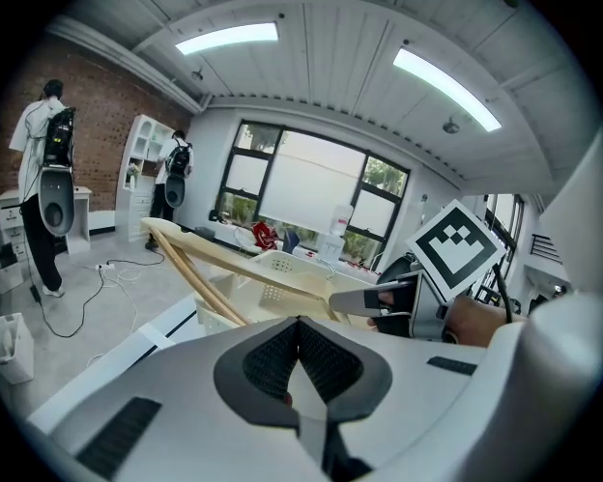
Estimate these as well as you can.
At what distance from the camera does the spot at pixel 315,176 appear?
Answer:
The spot at pixel 315,176 lies at roughly 2.648 metres from the camera.
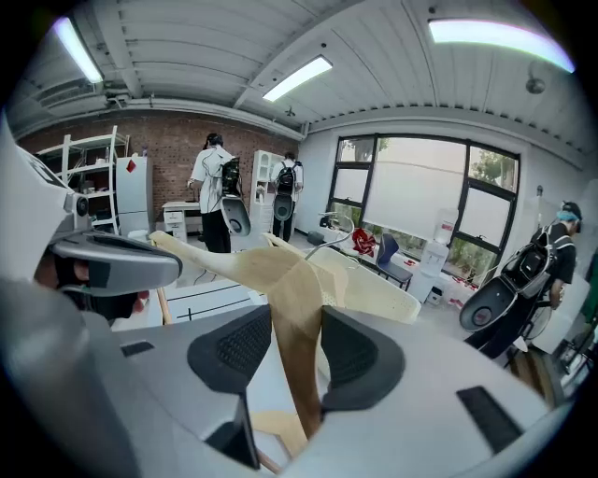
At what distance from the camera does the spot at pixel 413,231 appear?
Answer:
The spot at pixel 413,231 lies at roughly 2.116 metres from the camera.
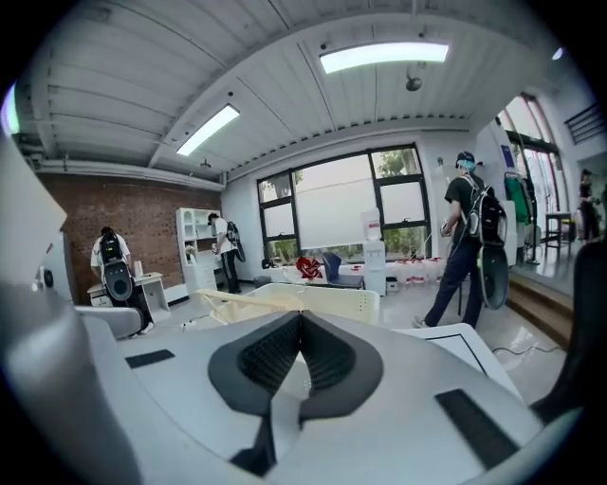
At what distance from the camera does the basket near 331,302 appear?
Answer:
The basket near 331,302 lies at roughly 0.381 metres from the camera.
